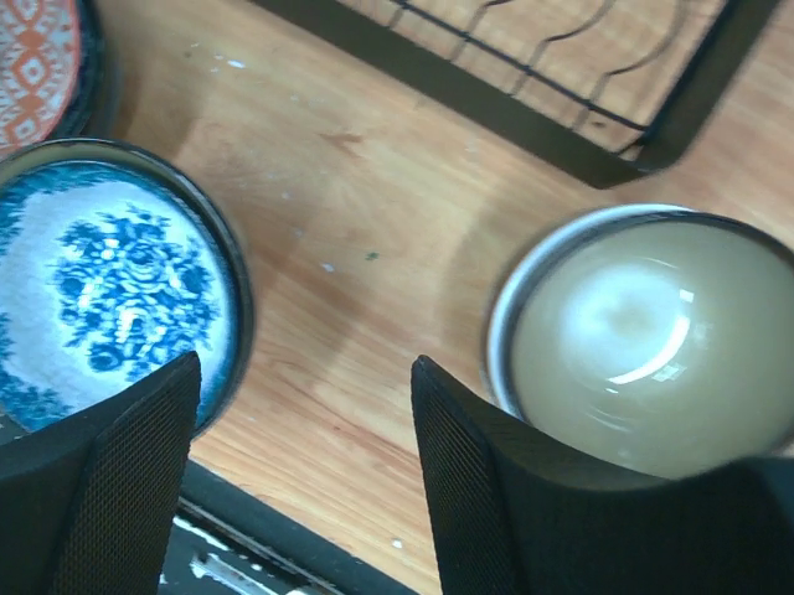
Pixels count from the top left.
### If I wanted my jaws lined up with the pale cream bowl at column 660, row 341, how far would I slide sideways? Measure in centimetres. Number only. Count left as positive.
-15.5

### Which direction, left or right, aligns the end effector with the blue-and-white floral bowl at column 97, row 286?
left

